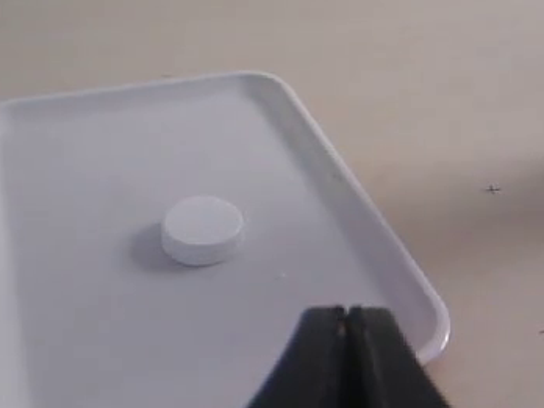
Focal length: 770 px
how far past the cap near (x=202, y=229) is the point at (x=332, y=85), depth-wise
(a) 13.9 centimetres (b) 8.3 centimetres
a

Taking depth into account, what's the distance between the cap near (x=202, y=229) and the point at (x=3, y=53)?
(a) 15.0 centimetres (b) 9.0 centimetres (c) 25.1 centimetres (d) 41.9 centimetres
c

Give the 3D distance separating the point at (x=383, y=255) and the point at (x=111, y=180).
(a) 10.3 centimetres (b) 15.7 centimetres
b

When you look at this photo, can you tell me which of the two, the point at (x=3, y=53) or the point at (x=313, y=197), is positioned farther away from the camera that took it?
(a) the point at (x=313, y=197) (b) the point at (x=3, y=53)
b

How far off is the point at (x=111, y=180) from whoever took this picture?
(a) 43.4 centimetres (b) 27.6 centimetres
a

Which of these two is further from the camera: the point at (x=383, y=255), the point at (x=71, y=390)?
(a) the point at (x=383, y=255) (b) the point at (x=71, y=390)
a

More than 60 centimetres between the camera and the point at (x=264, y=341)?
(a) Yes (b) No
b

